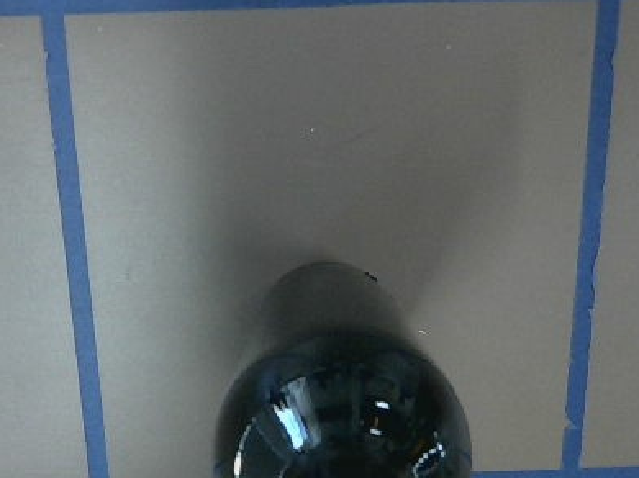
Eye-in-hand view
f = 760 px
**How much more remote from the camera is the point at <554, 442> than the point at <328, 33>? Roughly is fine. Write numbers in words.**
fifty-one millimetres

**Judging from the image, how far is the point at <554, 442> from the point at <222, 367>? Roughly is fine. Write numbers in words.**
one hundred seventy-three millimetres

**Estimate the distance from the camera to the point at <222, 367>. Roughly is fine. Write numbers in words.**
three hundred sixty-eight millimetres

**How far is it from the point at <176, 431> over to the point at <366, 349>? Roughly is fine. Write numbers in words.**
two hundred millimetres

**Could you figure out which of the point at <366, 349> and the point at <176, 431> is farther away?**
the point at <176, 431>

